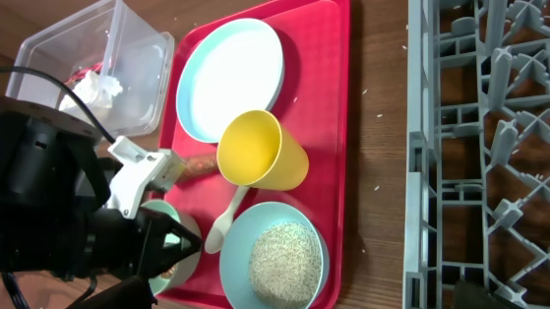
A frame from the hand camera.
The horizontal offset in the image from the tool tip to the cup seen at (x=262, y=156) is 1.7 in to the left.
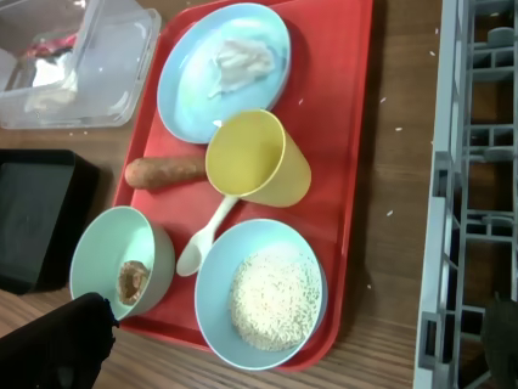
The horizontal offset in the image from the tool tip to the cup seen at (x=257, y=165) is 1.5 in to the left.
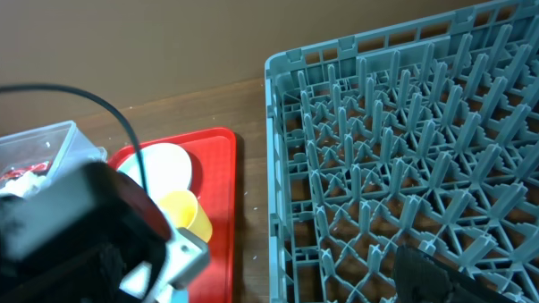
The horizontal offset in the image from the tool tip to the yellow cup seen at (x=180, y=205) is 4.4 in to the left.
